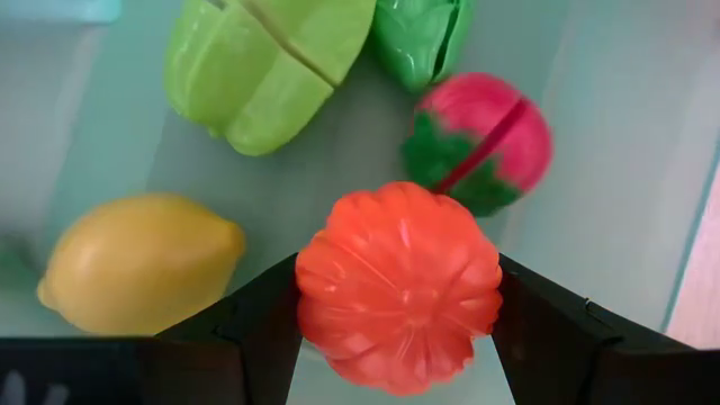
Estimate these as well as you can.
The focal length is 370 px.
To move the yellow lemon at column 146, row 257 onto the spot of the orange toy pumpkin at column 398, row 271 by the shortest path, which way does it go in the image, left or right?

right

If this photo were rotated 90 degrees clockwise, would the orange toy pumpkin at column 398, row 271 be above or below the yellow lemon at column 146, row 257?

below

